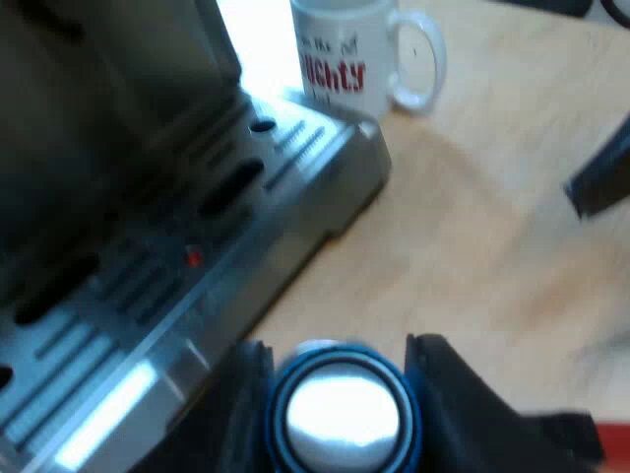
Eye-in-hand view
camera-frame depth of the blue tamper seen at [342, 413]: 9 centimetres.
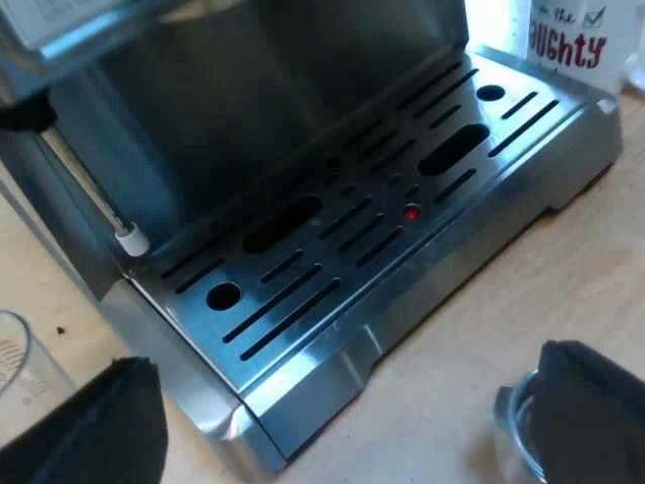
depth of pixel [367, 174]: 38 centimetres.
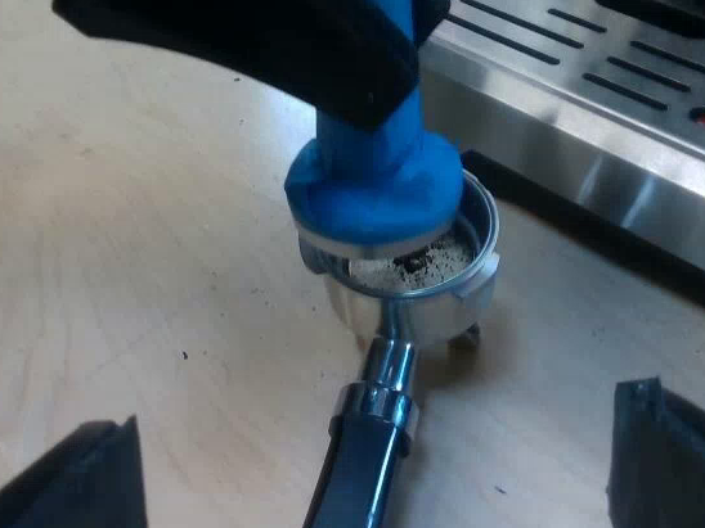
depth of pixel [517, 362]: 29 centimetres.
